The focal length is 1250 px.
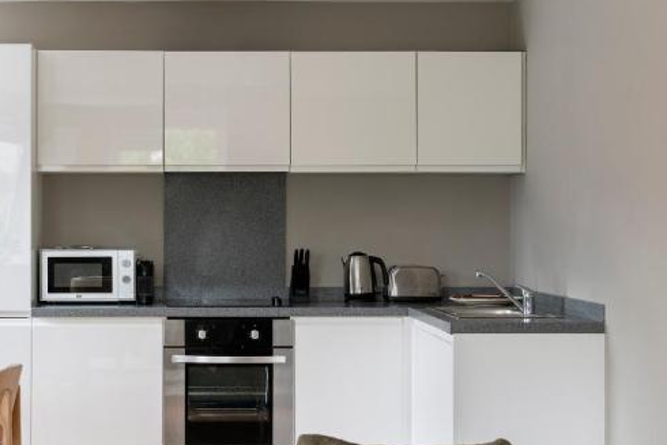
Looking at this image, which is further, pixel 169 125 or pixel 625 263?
pixel 169 125

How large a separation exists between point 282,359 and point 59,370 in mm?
1142

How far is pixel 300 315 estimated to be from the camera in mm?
6415

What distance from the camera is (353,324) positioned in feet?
21.1

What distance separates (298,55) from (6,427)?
118 inches

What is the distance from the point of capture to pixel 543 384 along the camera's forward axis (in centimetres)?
558

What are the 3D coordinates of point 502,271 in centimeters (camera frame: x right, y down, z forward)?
(95, 28, 725)

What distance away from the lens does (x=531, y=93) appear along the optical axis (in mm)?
6738

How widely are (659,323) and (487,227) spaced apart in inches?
90.9

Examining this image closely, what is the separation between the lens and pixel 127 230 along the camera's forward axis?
23.0ft

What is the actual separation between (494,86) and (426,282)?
1.11 metres

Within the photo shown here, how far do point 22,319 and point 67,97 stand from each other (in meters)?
1.19

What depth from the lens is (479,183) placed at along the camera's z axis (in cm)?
724

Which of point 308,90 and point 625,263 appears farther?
point 308,90

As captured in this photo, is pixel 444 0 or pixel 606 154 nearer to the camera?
pixel 606 154

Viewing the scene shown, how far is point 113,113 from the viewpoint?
652 centimetres

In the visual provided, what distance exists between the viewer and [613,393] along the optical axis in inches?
216

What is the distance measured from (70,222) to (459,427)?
263cm

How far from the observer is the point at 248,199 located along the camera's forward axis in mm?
7076

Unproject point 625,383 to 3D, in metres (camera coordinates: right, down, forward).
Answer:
(1.20, 0.67, 5.33)

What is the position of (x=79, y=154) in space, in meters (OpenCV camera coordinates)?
(-1.33, -0.36, 6.50)
